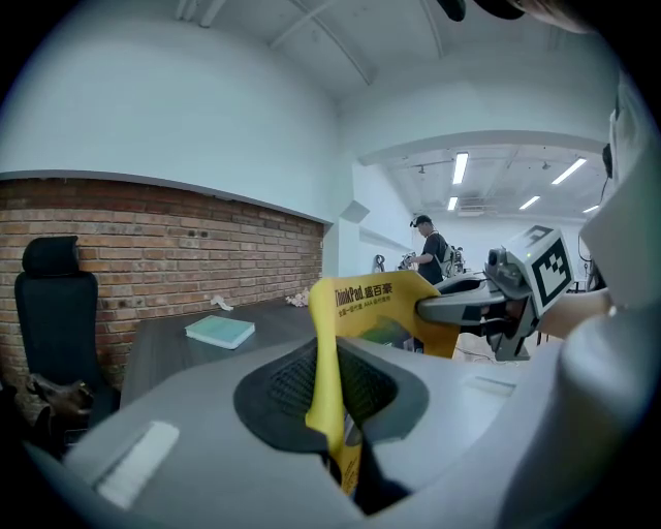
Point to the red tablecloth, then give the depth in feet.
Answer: No red tablecloth in view, so I can't say.
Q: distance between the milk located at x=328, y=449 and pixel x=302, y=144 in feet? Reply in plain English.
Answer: No milk in view, so I can't say.
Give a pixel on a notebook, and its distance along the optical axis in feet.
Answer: x=219, y=332, 1.6 feet
